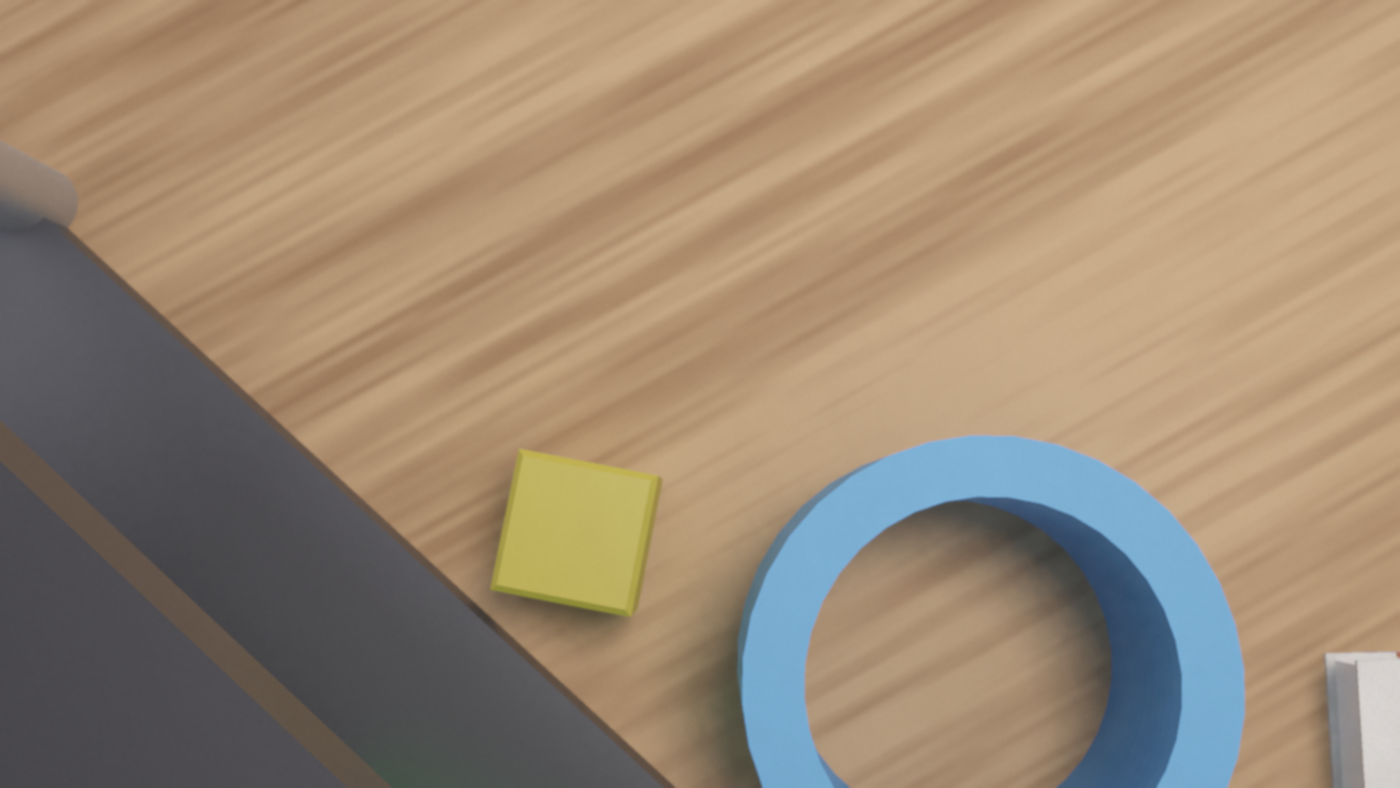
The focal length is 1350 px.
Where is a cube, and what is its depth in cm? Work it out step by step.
Pixel: (577, 533)
Opposite edges: (505, 519), (649, 547)
Span in the image = sqrt((649 - 505)^2 + (547 - 519)^2) = 147 px
Physical span: about 3.2 cm
Depth = focal length * physical span / span in the image = 1350 * 3.2 / 147 = 29.4 cm
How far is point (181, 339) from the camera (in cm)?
32.0
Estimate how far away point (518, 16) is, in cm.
33.5
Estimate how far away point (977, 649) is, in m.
0.32
